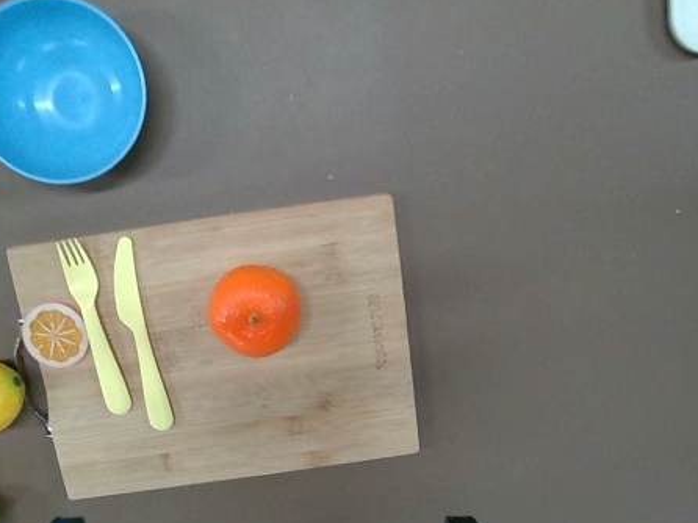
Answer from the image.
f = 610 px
If I'm looking through this camera, how far away is the cutting board at column 223, row 340 in cm?
about 47.3 cm

Can you see whether pixel column 413, row 520 or the orange at column 254, row 309 is farther from the camera?
pixel column 413, row 520

Give the 3D distance separating the orange at column 254, row 309 and the cutting board at column 223, row 340. Measure in cm.
about 3.8 cm

Does pixel column 543, row 127 sit beyond the 20 cm mark from the camera? Reply YES or NO.
YES

